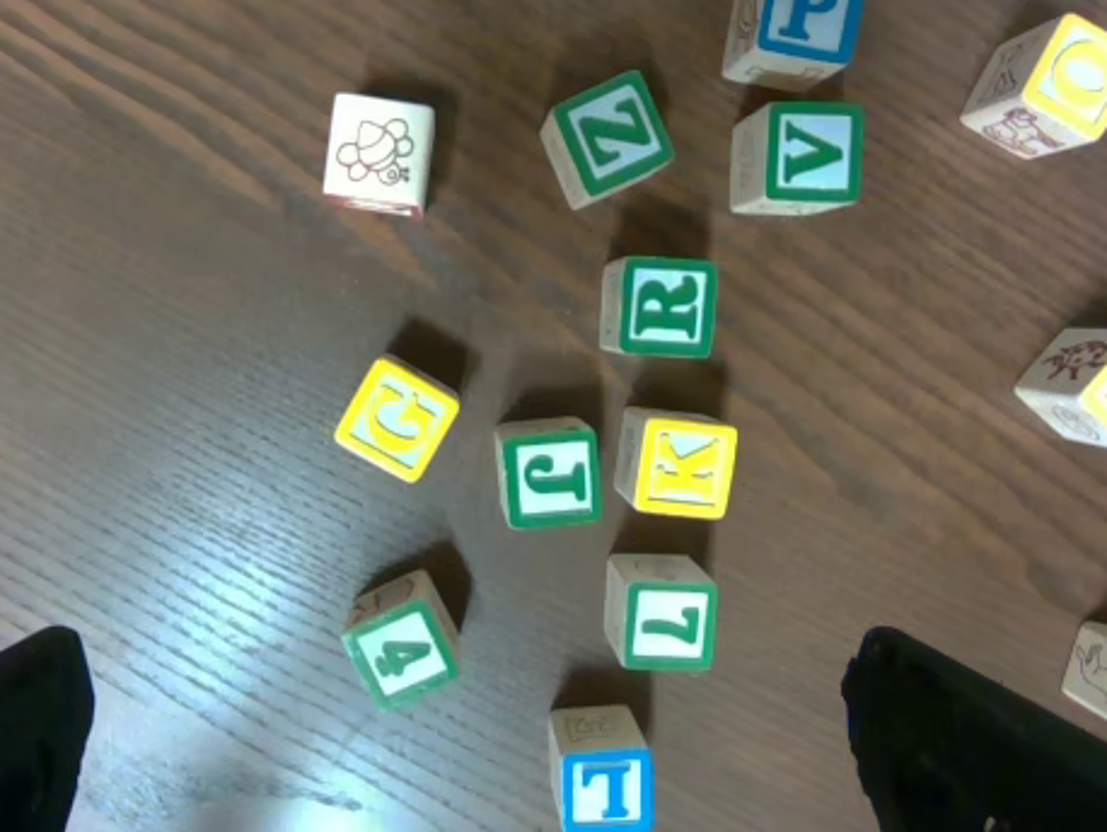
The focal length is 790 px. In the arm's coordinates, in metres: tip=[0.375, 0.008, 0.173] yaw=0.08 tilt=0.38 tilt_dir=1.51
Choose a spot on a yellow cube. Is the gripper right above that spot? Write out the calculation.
Yellow cube: at (400, 412)
Spot straight below the gripper: (431, 466)
Error right in the picture ≈ -0.011 m
Error up in the picture ≈ 0.017 m
Picture right, in the arm's axes = (cos(yaw), sin(yaw)) = (cos(0.08), sin(0.08)) = (0.997, 0.080)
Picture up, in the arm's axes = (-sin(yaw), cos(yaw)) = (-0.080, 0.997)
Move = error right * picture right + error up * picture up = -0.011 * (0.997, 0.080) + 0.017 * (-0.080, 0.997) = (-0.012, 0.016) m
Target = tip + move = (0.375, 0.008) + (-0.012, 0.016) = (0.363, 0.024) m
Distance to move = sqrt((-0.012)^2 + 0.016^2) = 0.02000 m
Lined up (within 0.02 m)? 0.02000 >= 0.02, so no
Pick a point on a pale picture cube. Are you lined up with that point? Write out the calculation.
Pale picture cube: at (1103, 385)
Spot straight below the gripper: (431, 466)
Error right in the picture ≈ 0.215 m
Error up in the picture ≈ 0.027 m
Picture right, in the arm's axes = (cos(yaw), sin(yaw)) = (cos(0.08), sin(0.08)) = (0.997, 0.080)
Picture up, in the arm's axes = (-sin(yaw), cos(yaw)) = (-0.080, 0.997)
Move = error right * picture right + error up * picture up = 0.215 * (0.997, 0.080) + 0.027 * (-0.080, 0.997) = (0.212, 0.044) m
Target = tip + move = (0.375, 0.008) + (0.212, 0.044) = (0.587, 0.052) m
Distance to move = sqrt(0.212^2 + 0.044^2) = 0.217 m
Lined up (within 0.02 m)? 0.217 >= 0.02, so no
